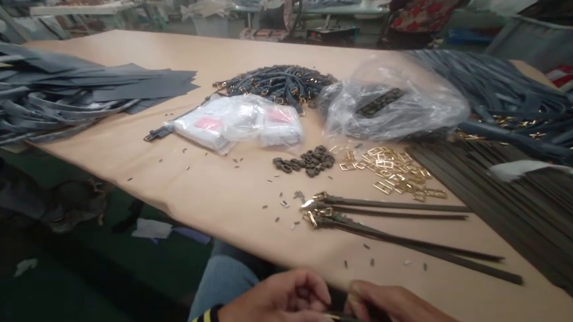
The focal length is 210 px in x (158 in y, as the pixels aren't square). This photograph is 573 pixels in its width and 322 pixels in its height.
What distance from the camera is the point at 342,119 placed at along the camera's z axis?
1.571ft

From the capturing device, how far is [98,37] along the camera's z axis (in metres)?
1.241

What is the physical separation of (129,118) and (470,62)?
1.224m

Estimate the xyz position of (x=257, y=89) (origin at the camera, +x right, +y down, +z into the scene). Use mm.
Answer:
(-82, -276, 568)

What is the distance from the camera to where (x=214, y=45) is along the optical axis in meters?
1.551

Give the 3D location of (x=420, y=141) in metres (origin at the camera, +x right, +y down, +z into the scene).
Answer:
(0.297, -0.064, 0.527)

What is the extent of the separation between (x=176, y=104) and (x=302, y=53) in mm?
1292

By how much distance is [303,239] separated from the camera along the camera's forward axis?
34.9cm

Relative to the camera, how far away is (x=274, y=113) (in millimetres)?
483

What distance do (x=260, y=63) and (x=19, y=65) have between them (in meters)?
1.448

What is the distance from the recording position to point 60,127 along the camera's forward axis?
1.471ft

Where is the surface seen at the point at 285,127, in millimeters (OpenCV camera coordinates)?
(-4, -102, 463)

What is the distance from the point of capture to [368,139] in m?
0.483

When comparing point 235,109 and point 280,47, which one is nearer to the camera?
point 235,109

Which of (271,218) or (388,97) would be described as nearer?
(271,218)

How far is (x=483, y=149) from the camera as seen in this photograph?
0.493 metres

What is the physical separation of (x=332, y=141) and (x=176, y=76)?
68.7 centimetres

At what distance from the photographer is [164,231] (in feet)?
3.241

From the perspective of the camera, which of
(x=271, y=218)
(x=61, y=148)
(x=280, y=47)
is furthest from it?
(x=280, y=47)

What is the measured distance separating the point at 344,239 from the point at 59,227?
1.403 meters

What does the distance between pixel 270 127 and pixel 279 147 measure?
0.064 metres

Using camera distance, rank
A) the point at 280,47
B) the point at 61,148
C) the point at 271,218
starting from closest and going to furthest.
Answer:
the point at 271,218 < the point at 61,148 < the point at 280,47

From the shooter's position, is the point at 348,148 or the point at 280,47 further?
the point at 280,47
